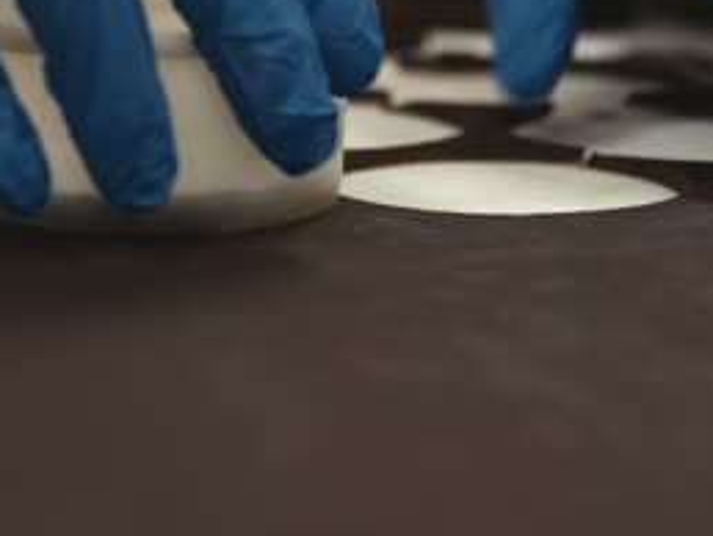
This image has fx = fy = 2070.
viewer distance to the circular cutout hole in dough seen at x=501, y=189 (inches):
16.7
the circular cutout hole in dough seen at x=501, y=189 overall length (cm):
6.8
